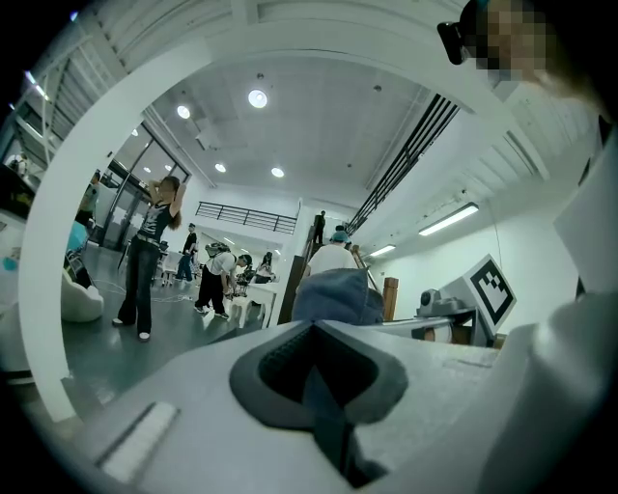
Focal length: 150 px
Operator: Give me the depth of the surface at (401, 314). In cm, please.
Robot: 318 cm.
Operator: Give me the depth of the surface at (431, 214). In cm, please.
Robot: 219 cm.
Operator: Judging from the image, how far is the surface at (267, 239) from the surface at (431, 214)? In cm, please.
Robot: 566 cm.
Operator: Give an estimate of the distance between the surface at (412, 233) and the surface at (212, 311). In cm, please.
Robot: 454 cm.
Operator: distance from camera to the surface at (445, 253)? In cm, please.
Robot: 222 cm.
Operator: Range to the surface at (368, 181)? In cm, please.
Robot: 585 cm.
Operator: Give me the range from the camera to the surface at (212, 311). In cm, please.
Robot: 227 cm.
